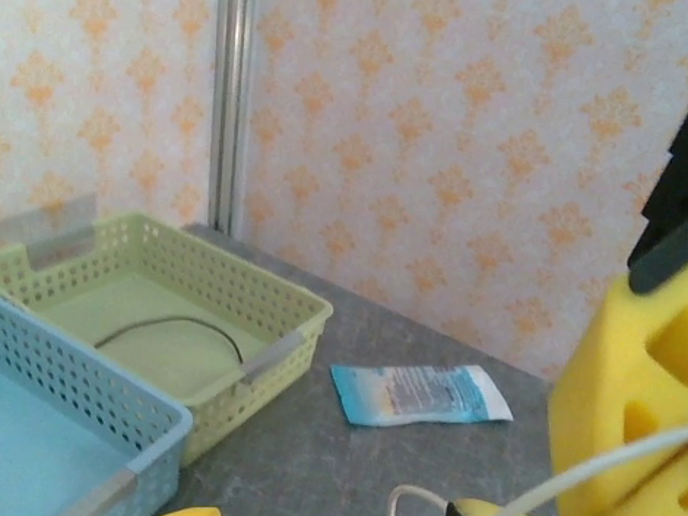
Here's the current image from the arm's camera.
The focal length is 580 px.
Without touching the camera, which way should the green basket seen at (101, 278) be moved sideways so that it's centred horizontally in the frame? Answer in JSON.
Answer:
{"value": "right"}
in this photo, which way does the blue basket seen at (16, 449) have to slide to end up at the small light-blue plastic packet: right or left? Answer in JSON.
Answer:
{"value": "right"}
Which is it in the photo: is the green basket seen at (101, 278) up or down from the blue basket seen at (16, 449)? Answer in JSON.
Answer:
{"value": "up"}
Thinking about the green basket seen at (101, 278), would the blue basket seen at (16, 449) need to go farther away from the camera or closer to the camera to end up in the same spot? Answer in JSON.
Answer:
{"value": "farther"}
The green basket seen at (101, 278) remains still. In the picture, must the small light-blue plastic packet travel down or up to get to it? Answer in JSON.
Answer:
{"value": "up"}
